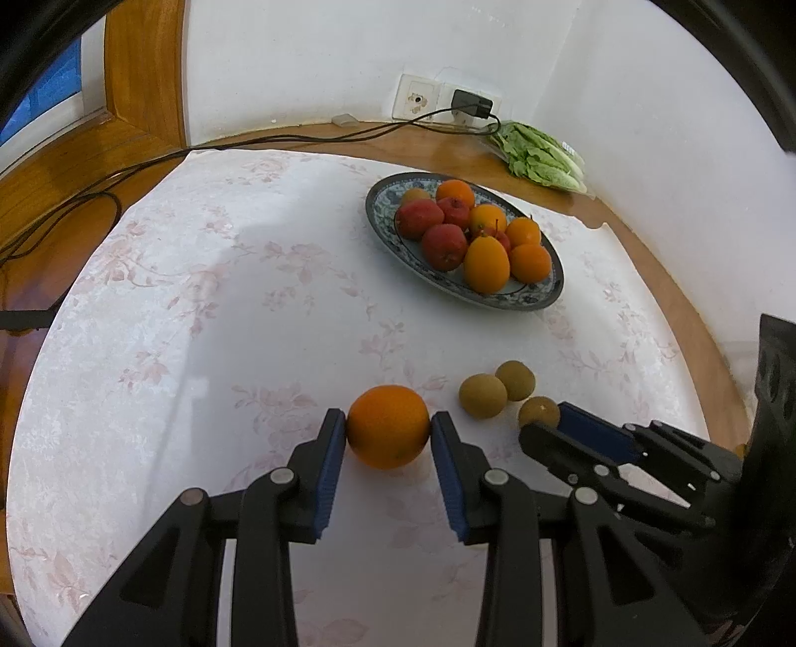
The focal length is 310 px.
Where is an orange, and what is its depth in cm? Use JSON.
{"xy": [388, 427], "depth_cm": 10.9}
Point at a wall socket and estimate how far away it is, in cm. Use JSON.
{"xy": [418, 95], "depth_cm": 39.4}
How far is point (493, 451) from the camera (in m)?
0.147
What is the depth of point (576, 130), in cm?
47.6
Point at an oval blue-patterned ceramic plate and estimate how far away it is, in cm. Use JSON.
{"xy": [382, 200], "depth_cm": 23.0}
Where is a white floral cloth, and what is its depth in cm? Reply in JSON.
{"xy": [244, 302], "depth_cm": 16.2}
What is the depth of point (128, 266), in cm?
15.4
